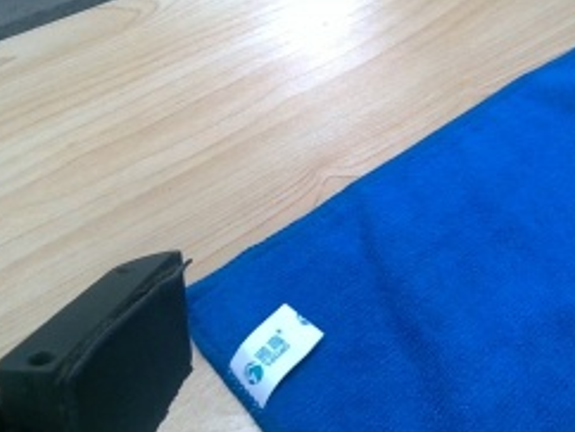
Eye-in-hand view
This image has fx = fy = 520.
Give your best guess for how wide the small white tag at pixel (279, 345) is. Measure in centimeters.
about 1.9 cm
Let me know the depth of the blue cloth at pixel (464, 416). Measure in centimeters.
about 18.5 cm
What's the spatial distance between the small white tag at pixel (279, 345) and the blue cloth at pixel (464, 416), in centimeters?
about 7.2 cm
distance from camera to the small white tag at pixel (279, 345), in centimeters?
about 18.9 cm
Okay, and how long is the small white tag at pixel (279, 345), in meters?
about 0.032 m
